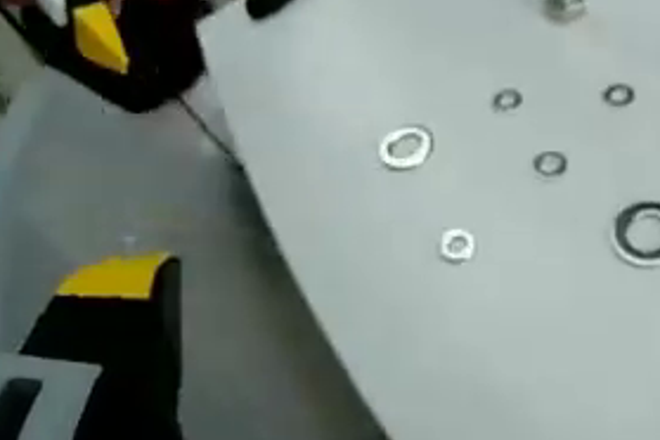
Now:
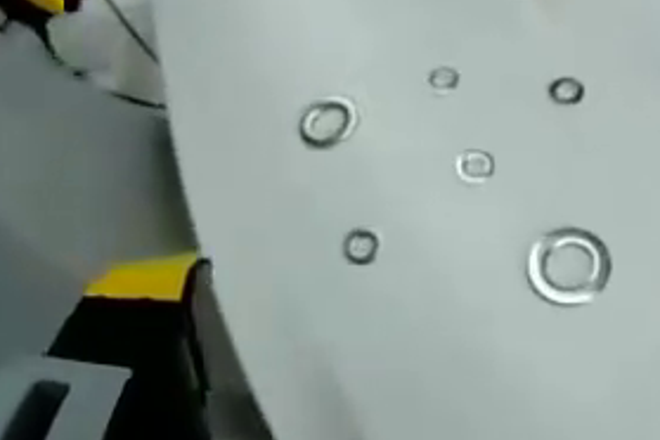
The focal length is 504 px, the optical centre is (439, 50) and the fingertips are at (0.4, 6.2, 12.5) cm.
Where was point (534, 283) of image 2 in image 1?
[619, 253]
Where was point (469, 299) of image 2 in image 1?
[561, 276]
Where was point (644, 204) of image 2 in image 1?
out of view
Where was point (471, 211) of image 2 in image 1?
[551, 203]
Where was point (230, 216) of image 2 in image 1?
[322, 240]
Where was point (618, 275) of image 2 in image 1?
out of view
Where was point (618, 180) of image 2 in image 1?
out of view
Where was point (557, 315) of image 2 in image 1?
[640, 279]
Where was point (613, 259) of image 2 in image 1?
out of view
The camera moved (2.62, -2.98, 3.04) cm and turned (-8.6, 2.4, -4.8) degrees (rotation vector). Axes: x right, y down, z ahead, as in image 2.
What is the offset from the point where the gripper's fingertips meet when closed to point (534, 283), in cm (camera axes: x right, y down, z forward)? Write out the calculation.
Same point in image 1: (619, 253)
Lens distortion: large, but it mostly cancels out here
Corrected for the turn = (619, 253) rotated by (8.6, -2.4, 4.8) degrees = (574, 180)
Disparity in y = 180 − 283 = -103 px
Pixels from centre = 180 − 50 = 130 px
Depth = (focal length × move down − pixels from centre × move ahead) / disparity = (504 × (-2.98) − 130 × 3.04) / (-103) = (-1501.92 − 395.2) / (-103) = -1897.12 / (-103) = 18.4 cm
Right of the camera ≈ 3.8 cm
Down from the camera ≈ 9.3 cm
From the fingertips = (right, down, depth) − fingertips = (3.8, 9.3, 18.4) − (0.4, 6.2, 12.5) = (3.4, 3.1, 5.9) cm
Would the fingertips close on that exact spot? no
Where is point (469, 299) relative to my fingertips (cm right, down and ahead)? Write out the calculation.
Same point in image 1: (561, 276)
Lens distortion: large, but it mostly cancels out here
Corrected for the turn = (561, 276) rotated by (8.6, -2.4, 4.8) degrees = (518, 197)
Disparity in y = 197 − 299 = -102 px
Pixels from centre = 197 − 50 = 147 px
Depth = (focal length × move down − pixels from centre × move ahead) / disparity = (504 × (-2.98) − 147 × 3.04) / (-102) = (-1501.92 − 446.88) / (-102) = -1948.8 / (-102) = 19.1 cm
Right of the camera ≈ 1.2 cm
Down from the camera ≈ 10.3 cm
From the fingertips = (right, down, depth) − fingertips = (1.2, 10.3, 19.1) − (0.4, 6.2, 12.5) = (0.8, 4.1, 6.6) cm
Would the fingertips close on that exact spot? no
